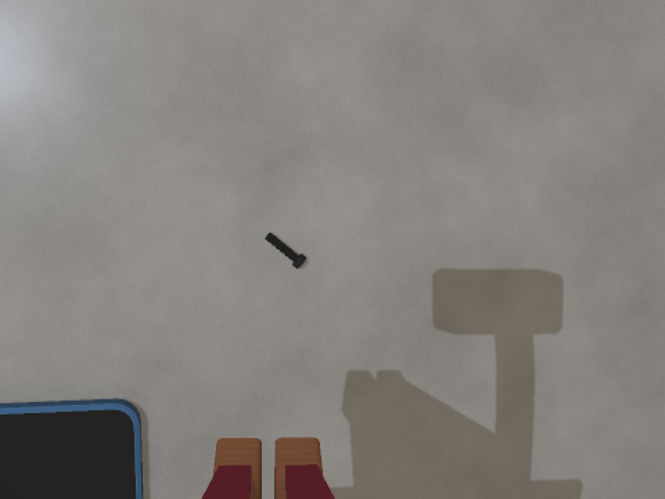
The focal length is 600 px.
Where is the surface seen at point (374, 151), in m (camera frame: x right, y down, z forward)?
(0.017, -0.040, 0.248)

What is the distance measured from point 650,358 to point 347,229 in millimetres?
154

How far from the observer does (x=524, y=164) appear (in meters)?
0.26

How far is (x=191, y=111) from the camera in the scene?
0.23 meters

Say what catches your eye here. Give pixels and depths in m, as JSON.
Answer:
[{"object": "bolt", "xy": [286, 251], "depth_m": 0.242}]

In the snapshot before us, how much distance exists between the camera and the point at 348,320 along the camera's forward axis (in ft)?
0.84

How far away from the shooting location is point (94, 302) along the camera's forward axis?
9.24 inches

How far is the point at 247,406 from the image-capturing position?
0.827ft

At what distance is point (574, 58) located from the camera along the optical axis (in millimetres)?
259

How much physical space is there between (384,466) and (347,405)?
0.03m

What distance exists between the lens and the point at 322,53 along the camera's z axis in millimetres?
239

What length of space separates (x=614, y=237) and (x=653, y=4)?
99 millimetres

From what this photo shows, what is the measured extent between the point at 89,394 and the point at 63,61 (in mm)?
132

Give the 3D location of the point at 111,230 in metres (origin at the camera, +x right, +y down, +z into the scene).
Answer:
(-0.088, -0.007, 0.232)

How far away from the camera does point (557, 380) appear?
277 mm
